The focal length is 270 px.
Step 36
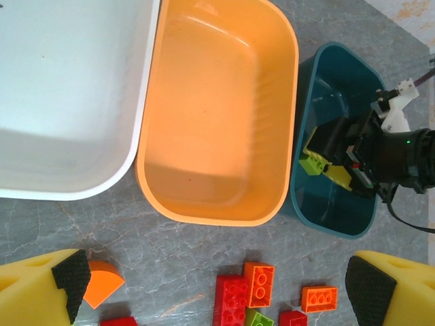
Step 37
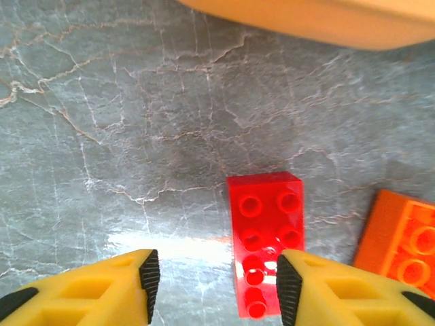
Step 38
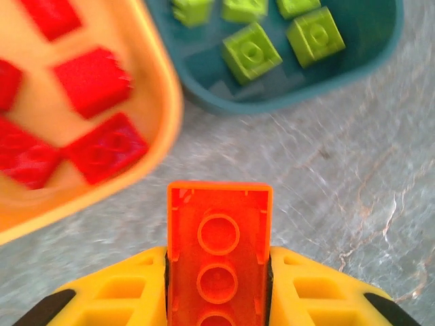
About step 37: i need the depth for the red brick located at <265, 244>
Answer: Seen from the camera, the red brick located at <265, 244> lies at a depth of 11.8 cm.
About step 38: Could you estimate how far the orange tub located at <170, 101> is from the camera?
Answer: The orange tub located at <170, 101> appears at a camera distance of 15.0 cm.
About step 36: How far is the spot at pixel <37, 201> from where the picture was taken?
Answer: Seen from the camera, the spot at pixel <37, 201> lies at a depth of 23.5 cm.
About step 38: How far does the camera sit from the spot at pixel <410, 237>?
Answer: The estimated depth of the spot at pixel <410, 237> from the camera is 24.8 cm.
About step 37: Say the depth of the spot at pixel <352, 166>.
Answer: The camera is separated from the spot at pixel <352, 166> by 13.2 cm.
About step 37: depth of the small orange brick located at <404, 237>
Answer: The camera depth at the small orange brick located at <404, 237> is 11.7 cm.
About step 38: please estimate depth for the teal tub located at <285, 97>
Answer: Measured from the camera, the teal tub located at <285, 97> is 16.2 cm away.
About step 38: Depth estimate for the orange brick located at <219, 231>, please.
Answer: Judging by eye, the orange brick located at <219, 231> is 8.0 cm from the camera.
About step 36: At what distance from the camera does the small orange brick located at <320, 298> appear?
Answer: The small orange brick located at <320, 298> sits 38.4 cm from the camera.
